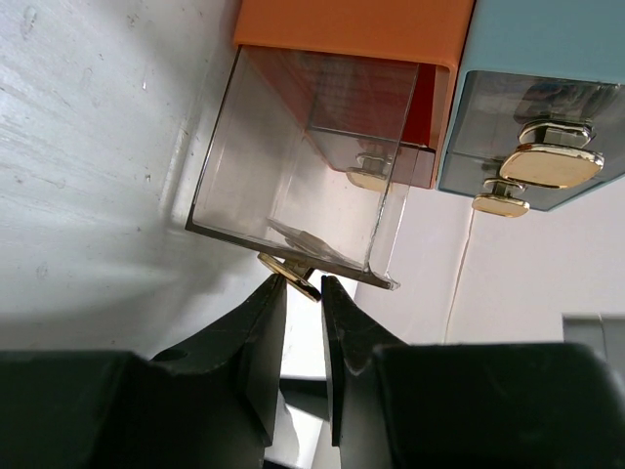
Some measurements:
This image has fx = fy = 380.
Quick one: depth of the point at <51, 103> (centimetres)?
about 8 cm
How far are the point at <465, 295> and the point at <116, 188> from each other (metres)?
about 0.54 m
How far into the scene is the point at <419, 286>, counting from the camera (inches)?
about 22 in
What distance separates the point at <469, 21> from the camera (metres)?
about 0.11 m
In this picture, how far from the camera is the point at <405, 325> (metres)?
about 0.56 m
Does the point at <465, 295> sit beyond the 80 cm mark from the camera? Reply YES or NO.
NO
